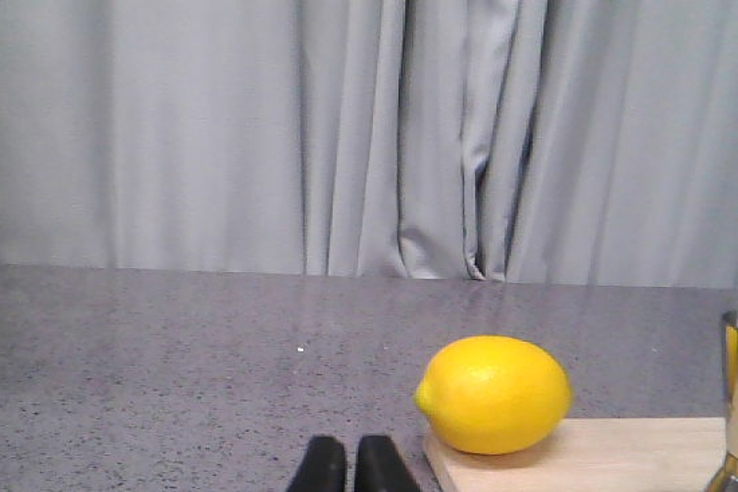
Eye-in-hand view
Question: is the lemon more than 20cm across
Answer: No

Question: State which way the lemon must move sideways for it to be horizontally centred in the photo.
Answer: left

